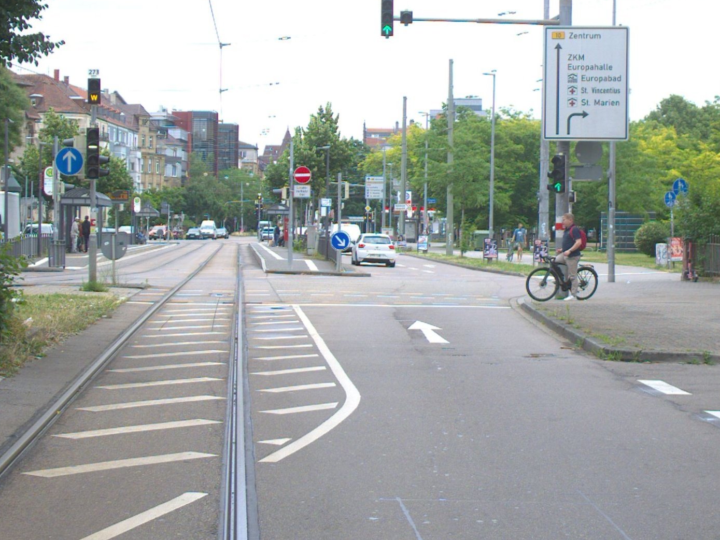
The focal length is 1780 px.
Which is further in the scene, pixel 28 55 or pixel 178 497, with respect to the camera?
pixel 28 55

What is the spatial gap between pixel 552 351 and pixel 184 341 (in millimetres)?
4579

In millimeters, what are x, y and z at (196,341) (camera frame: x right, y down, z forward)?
(-2048, 886, 22273)

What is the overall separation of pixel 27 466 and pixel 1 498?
1271mm

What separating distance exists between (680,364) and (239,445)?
8.61m

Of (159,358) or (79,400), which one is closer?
(79,400)

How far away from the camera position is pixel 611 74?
3739 cm

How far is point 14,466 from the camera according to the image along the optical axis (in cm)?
1107

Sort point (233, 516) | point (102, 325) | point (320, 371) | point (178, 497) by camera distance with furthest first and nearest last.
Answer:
1. point (102, 325)
2. point (320, 371)
3. point (178, 497)
4. point (233, 516)

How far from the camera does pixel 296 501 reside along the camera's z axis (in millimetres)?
9732

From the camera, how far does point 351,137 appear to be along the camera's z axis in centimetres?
7519

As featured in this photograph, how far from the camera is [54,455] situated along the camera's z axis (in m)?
11.5

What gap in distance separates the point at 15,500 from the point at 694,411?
23.0ft

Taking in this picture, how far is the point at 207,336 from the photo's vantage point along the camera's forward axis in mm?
23460

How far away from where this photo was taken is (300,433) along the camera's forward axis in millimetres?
12928

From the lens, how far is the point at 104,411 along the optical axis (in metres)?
14.1

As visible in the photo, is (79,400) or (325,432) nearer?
(325,432)

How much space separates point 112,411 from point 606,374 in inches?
236

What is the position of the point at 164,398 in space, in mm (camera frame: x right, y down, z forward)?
(-1674, 1093, 15184)

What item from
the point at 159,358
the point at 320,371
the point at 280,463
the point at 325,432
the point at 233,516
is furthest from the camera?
the point at 159,358

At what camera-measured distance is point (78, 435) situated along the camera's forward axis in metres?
12.6

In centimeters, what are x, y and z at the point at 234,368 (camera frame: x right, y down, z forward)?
(-129, 101, 1825)

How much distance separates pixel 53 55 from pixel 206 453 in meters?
8.28
